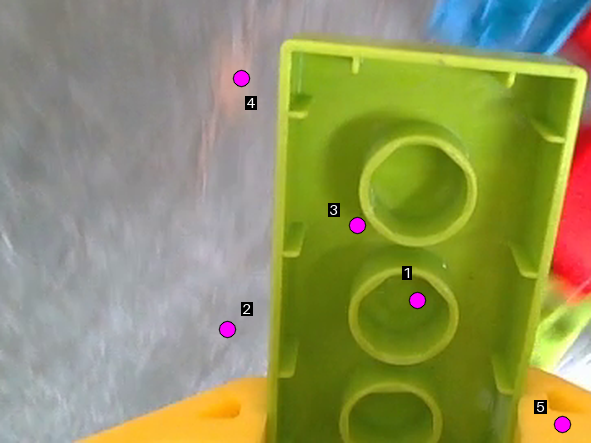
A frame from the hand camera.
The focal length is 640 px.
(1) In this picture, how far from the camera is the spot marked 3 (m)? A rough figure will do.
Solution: about 0.08 m
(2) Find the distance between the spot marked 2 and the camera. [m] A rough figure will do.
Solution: about 0.20 m
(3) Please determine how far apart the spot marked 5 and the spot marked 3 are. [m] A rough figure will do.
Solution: about 0.03 m
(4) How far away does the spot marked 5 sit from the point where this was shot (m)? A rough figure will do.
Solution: about 0.07 m
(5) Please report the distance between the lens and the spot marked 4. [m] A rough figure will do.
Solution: about 0.19 m
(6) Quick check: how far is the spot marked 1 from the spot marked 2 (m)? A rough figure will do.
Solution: about 0.13 m
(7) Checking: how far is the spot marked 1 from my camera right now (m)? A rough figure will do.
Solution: about 0.08 m
